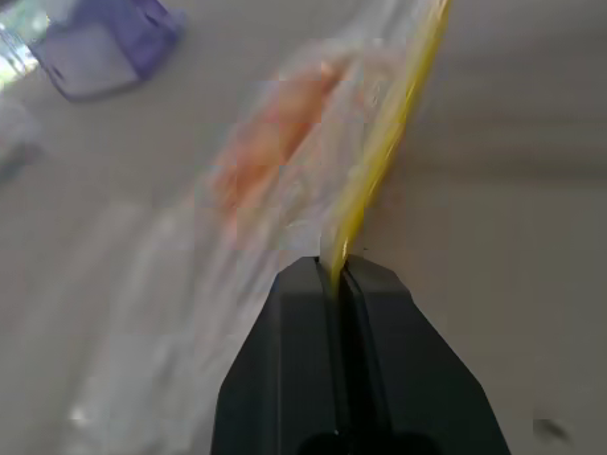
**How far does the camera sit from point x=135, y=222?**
28.3 cm

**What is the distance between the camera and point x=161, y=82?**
43.7 cm

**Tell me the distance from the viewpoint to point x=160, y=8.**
48.6 cm

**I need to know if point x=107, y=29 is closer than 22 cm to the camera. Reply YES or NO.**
NO

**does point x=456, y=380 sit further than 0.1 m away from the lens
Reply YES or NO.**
NO

